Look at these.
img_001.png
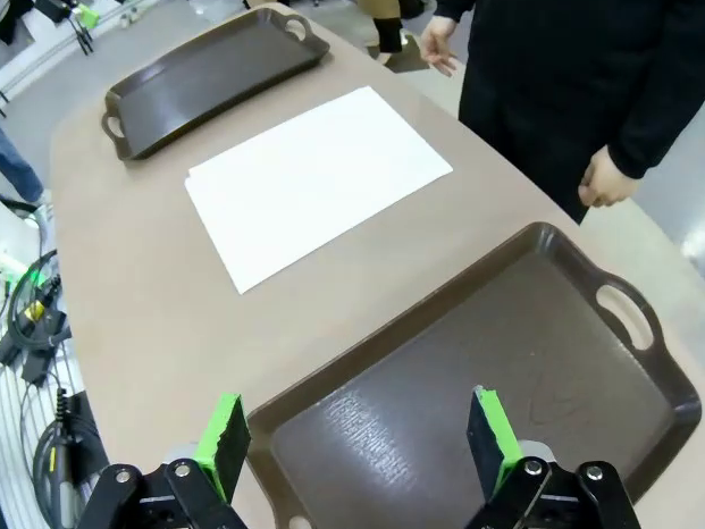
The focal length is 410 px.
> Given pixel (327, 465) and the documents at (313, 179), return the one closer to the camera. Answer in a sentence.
For pixel (327, 465) versus the documents at (313, 179), closer to the camera is pixel (327, 465).
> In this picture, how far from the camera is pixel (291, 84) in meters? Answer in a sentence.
The distance from the camera to pixel (291, 84) is 0.626 meters.
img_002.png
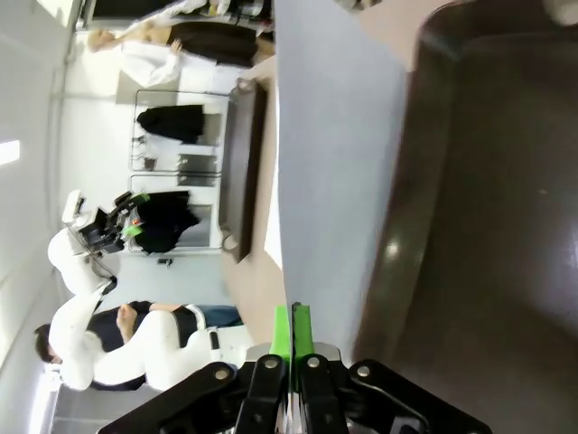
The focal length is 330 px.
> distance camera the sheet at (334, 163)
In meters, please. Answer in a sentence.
The depth of the sheet at (334, 163) is 0.149 meters.
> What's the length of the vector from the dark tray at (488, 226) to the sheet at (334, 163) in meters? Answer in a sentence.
The segment joining the dark tray at (488, 226) and the sheet at (334, 163) has a length of 0.113 meters.
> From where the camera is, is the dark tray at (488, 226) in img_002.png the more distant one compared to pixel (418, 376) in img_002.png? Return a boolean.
false
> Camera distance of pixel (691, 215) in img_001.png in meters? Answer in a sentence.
The camera sees pixel (691, 215) in img_001.png at a depth of 1.361 meters.
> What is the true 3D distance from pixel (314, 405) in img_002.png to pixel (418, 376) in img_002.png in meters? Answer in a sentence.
The 3D distance between pixel (314, 405) in img_002.png and pixel (418, 376) in img_002.png comes to 0.195 meters.
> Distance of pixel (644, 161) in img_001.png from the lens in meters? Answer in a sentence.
The camera is separated from pixel (644, 161) in img_001.png by 0.455 meters.
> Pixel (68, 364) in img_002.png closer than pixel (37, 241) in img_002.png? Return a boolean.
true
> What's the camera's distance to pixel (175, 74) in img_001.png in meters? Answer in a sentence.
From where the picture was taken, pixel (175, 74) in img_001.png is about 0.701 meters away.
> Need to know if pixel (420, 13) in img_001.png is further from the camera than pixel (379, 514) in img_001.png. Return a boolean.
true
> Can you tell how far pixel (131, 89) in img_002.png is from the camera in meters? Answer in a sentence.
The picture puts pixel (131, 89) in img_002.png at a depth of 3.755 meters.
